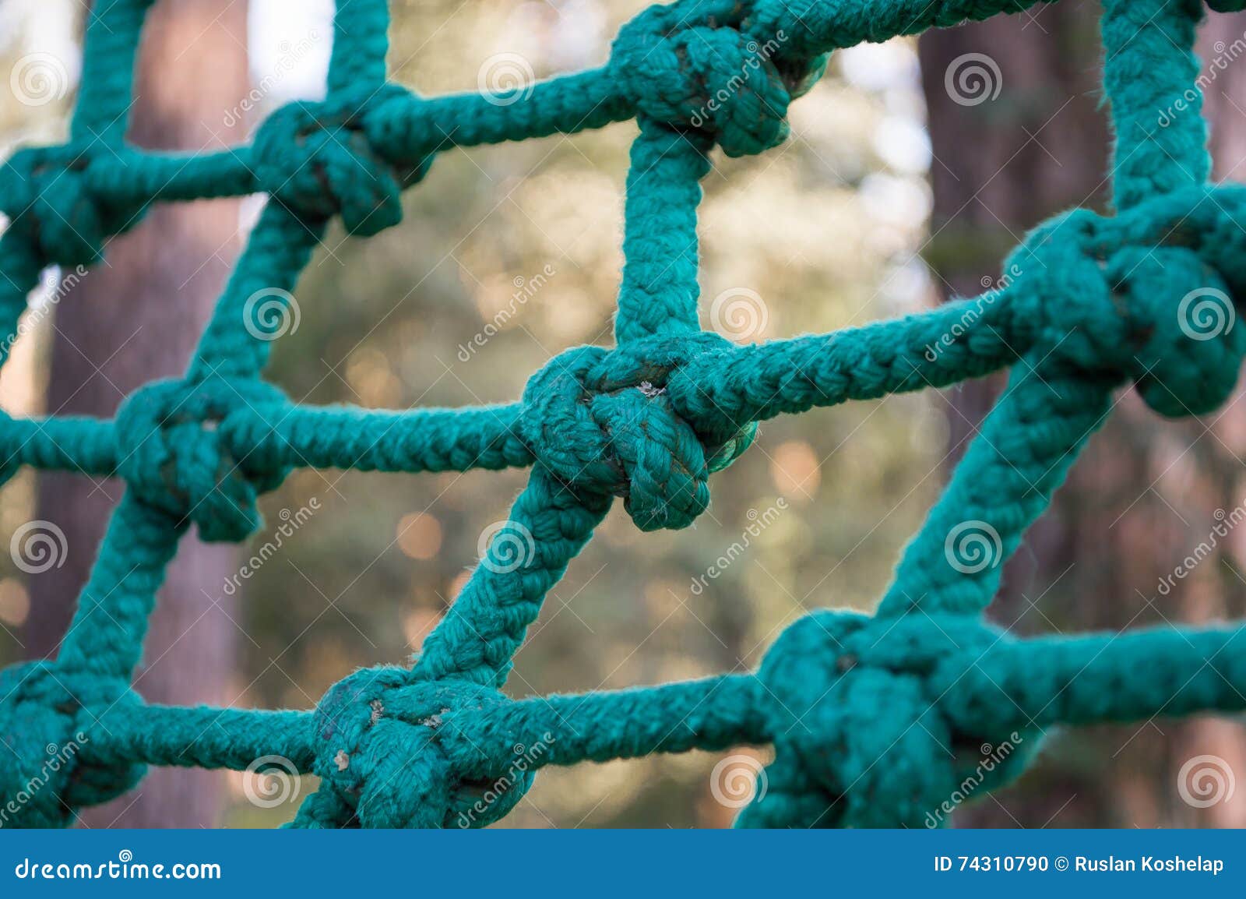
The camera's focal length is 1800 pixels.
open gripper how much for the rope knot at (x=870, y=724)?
I'd say 7 centimetres.
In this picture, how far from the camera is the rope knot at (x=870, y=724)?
Close to 38 centimetres.
